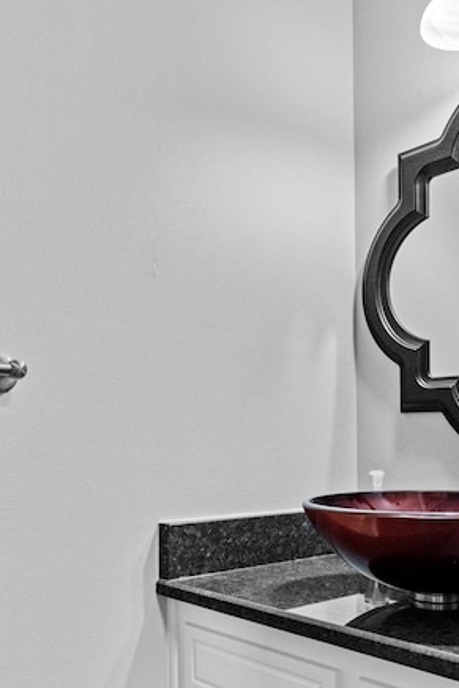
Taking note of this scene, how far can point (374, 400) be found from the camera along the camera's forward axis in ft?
5.64

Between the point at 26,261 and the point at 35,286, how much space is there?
4 centimetres

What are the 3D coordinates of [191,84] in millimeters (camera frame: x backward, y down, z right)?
(-1539, -474, -70)

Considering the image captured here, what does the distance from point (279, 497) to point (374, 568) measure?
1.73 ft

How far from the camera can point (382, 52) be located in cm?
180

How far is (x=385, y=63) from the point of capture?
1.78 metres

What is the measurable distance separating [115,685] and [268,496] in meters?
0.48

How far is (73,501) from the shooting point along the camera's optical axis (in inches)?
49.8

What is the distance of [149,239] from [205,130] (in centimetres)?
27

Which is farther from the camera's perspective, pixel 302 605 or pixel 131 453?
pixel 131 453

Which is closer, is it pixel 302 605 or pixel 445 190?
pixel 302 605

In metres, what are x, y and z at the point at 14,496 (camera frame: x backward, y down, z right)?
(-1.20, 0.24, -0.34)

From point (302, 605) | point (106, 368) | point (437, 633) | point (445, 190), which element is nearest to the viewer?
point (437, 633)

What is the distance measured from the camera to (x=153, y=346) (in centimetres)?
141

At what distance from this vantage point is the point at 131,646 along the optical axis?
131 cm

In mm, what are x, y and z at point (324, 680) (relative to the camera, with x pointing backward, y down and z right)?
(-1048, 482, 136)

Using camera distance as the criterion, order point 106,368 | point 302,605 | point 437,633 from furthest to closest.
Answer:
point 106,368
point 302,605
point 437,633

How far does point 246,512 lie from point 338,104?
36.5 inches

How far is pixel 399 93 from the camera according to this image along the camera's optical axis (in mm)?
1743

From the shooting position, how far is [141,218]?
4.68ft

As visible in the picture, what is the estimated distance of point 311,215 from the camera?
5.65 ft

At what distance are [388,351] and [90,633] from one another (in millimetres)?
852

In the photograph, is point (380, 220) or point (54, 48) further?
point (380, 220)
